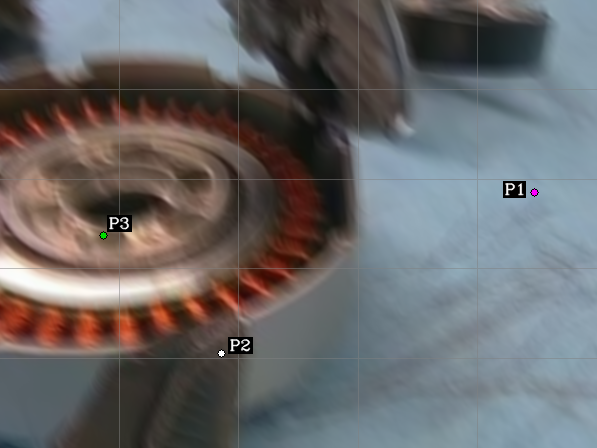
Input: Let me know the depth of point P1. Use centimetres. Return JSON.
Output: {"answer_cm": 21.8}
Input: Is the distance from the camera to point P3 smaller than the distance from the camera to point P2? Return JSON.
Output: {"answer": false}
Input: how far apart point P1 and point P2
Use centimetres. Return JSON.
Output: {"answer_cm": 14.5}
